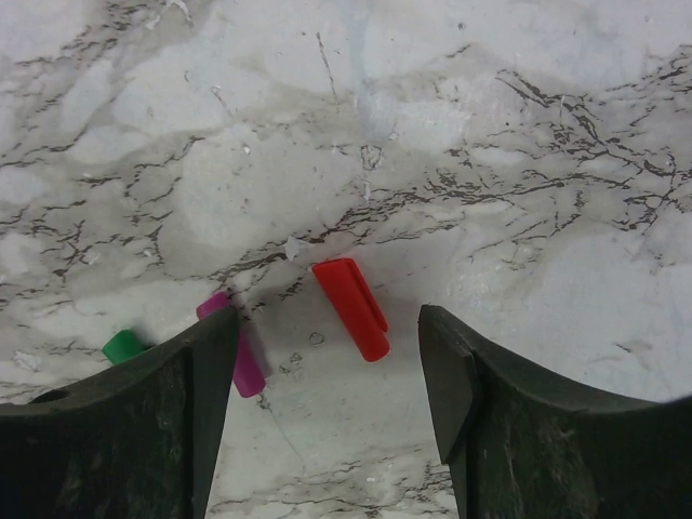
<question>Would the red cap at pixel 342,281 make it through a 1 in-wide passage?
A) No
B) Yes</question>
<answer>B</answer>
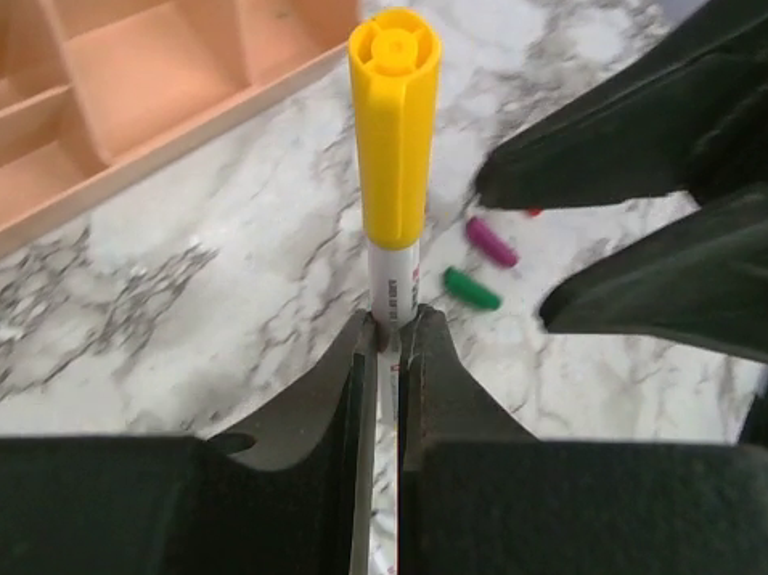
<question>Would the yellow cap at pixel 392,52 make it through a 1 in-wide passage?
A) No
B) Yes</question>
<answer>B</answer>
